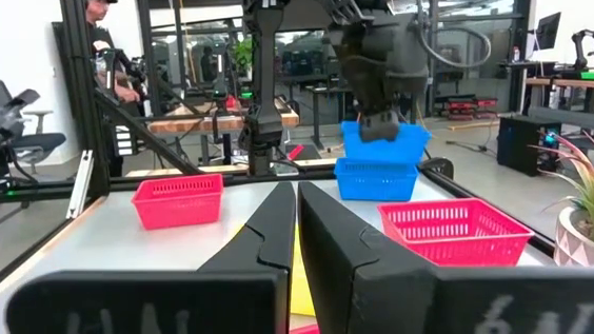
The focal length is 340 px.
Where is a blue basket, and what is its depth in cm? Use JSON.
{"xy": [371, 181], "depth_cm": 61.3}
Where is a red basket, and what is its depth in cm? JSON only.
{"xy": [177, 201], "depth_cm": 56.6}
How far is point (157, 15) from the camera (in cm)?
351.7
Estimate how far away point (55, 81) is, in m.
3.397
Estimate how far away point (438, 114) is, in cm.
436.1
